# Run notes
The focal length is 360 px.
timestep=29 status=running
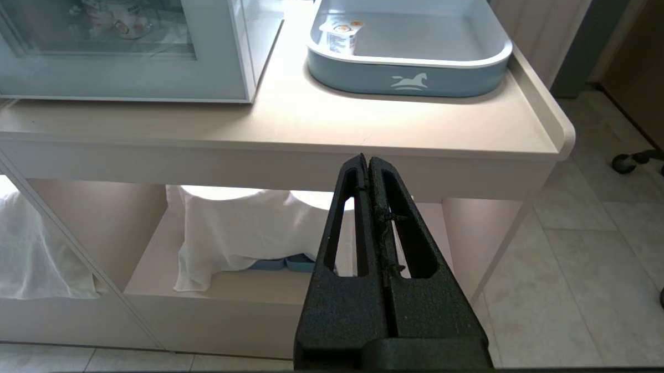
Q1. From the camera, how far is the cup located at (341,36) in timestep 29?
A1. The cup located at (341,36) in timestep 29 sits about 59.0 cm away.

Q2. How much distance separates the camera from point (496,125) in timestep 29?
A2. Around 51.1 cm.

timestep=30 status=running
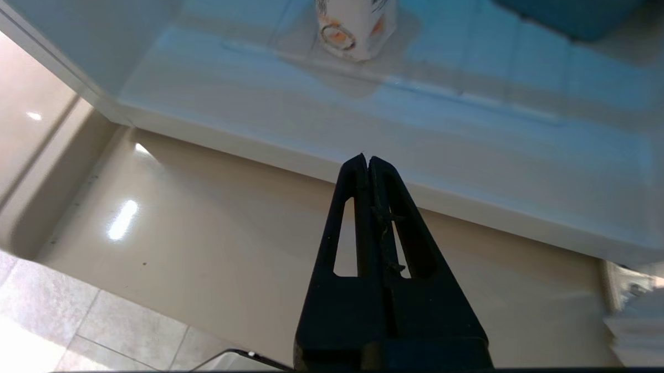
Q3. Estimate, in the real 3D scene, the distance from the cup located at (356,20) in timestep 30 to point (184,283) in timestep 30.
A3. Straight line: 19.0 cm.

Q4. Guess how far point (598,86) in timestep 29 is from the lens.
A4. It's roughly 216.5 cm from the lens.

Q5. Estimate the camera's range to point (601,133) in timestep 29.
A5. It's about 183.3 cm away.

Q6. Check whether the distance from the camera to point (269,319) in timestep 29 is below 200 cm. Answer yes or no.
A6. Yes

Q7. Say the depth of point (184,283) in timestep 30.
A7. I'd say 23.4 cm.

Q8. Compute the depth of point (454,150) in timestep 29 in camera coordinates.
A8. Point (454,150) in timestep 29 sits about 47.7 cm away.

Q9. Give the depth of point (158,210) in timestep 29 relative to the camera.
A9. Close to 99.7 cm.

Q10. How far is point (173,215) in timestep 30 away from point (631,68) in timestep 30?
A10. Best guess: 29.7 cm.

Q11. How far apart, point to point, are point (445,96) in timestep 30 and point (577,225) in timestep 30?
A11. About 9.7 cm apart.

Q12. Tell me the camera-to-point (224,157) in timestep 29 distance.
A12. 51.4 cm.

